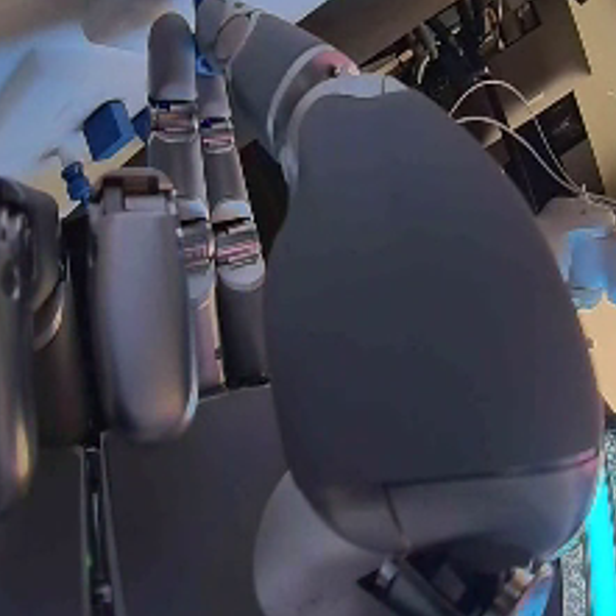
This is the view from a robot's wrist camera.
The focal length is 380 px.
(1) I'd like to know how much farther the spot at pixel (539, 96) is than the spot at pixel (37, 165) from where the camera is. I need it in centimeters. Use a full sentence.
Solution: Along the optical axis, the spot at pixel (539, 96) is offset behind the spot at pixel (37, 165) by 107.0 cm.
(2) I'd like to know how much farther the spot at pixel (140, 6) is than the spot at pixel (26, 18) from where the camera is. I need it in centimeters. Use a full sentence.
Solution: Along the optical axis, the spot at pixel (140, 6) is offset behind the spot at pixel (26, 18) by 2.4 cm.
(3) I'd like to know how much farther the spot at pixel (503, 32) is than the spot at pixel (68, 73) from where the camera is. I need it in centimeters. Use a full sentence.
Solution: Along the optical axis, the spot at pixel (503, 32) is offset behind the spot at pixel (68, 73) by 105.0 cm.
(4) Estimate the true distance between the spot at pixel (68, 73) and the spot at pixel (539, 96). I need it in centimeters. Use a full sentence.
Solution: The vector from the spot at pixel (68, 73) to the spot at pixel (539, 96) has a length of 163.5 cm.
